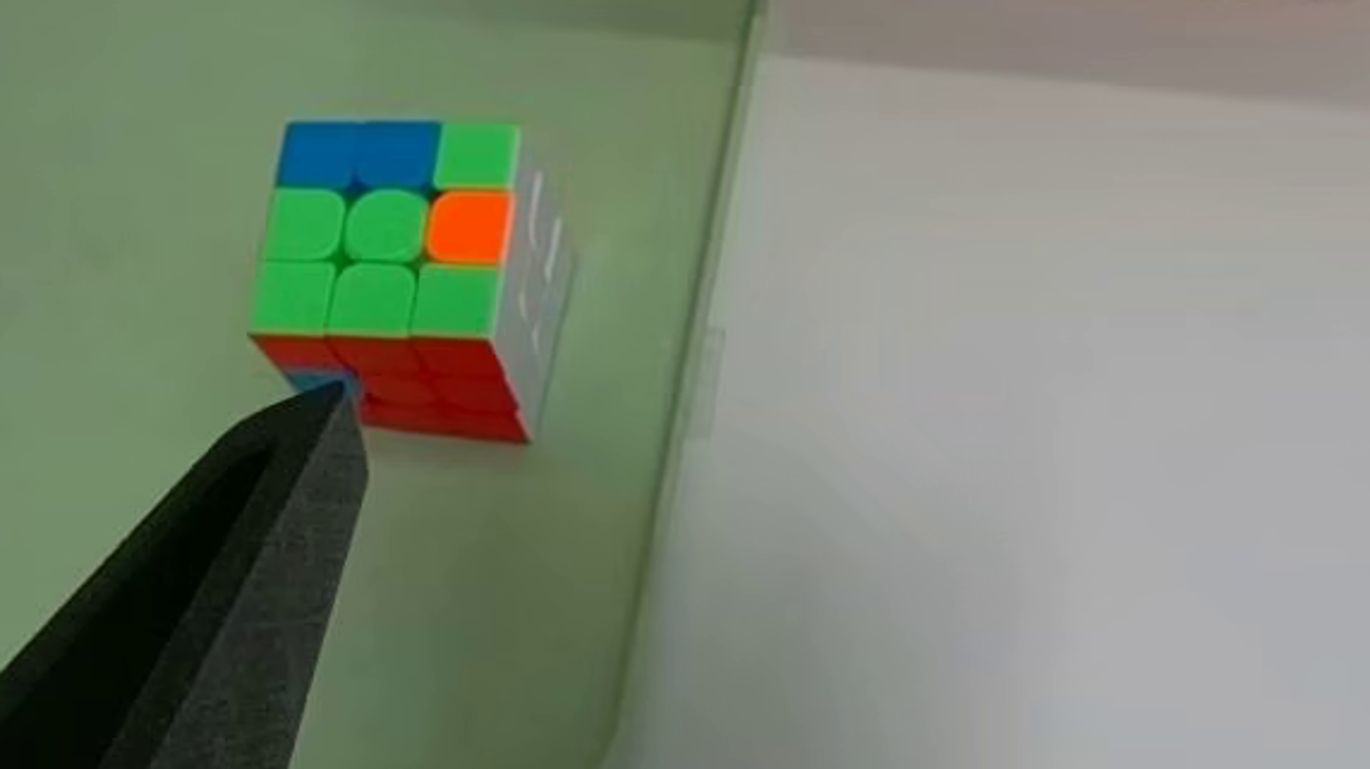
<question>For my lab report, what is the width of the puzzle cube? A rough figure will do. Answer in a sentence.</question>
<answer>I'd say 7 centimetres.</answer>
<question>The puzzle cube — depth? A rough figure will do. Tell me briefly.</question>
<answer>About 34 centimetres from the camera.</answer>
